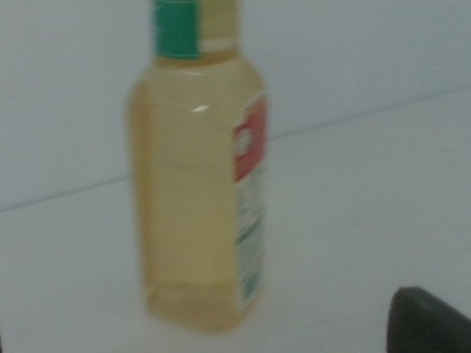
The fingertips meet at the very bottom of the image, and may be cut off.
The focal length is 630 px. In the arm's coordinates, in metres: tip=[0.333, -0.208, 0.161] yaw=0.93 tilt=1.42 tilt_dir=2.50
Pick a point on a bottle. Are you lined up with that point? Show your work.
Bottle: at (199, 180)
Spot straight below the gripper: below the image
Offset right in the image ≈ 0.009 m
Offset up in the image ≈ 0.163 m
Image right, in the arm's axes = (cos(yaw), sin(yaw)) = (cos(0.93), sin(0.93)) = (0.598, 0.802)
Image up, in the arm's axes = (-sin(yaw), cos(yaw)) = (-0.802, 0.598)
Move = offset right × image right + offset up × image up = 0.009 × (0.598, 0.802) + 0.163 × (-0.802, 0.598) = (-0.125, 0.105) m
New position = tip + move = (0.333, -0.208) + (-0.125, 0.105) = (0.208, -0.103) m
Distance to move = √((-0.125)² + 0.105²) = 0.163 m
Lined up (within 0.02 m)? 0.163 ≥ 0.02, so no
